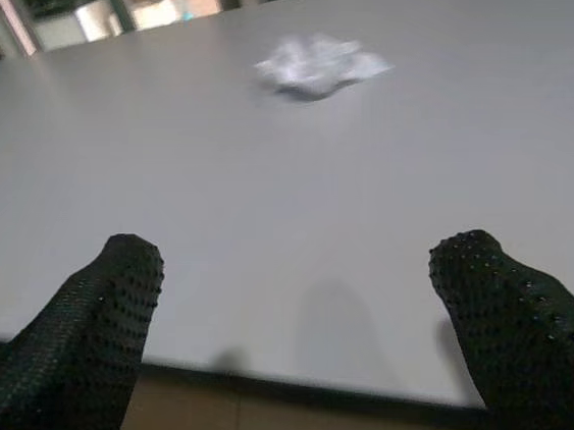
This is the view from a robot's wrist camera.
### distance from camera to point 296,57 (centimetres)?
27.6 cm

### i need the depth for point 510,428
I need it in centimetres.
6.3 cm

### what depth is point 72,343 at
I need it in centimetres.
5.1 cm

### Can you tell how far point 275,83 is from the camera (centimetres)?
27.9 cm

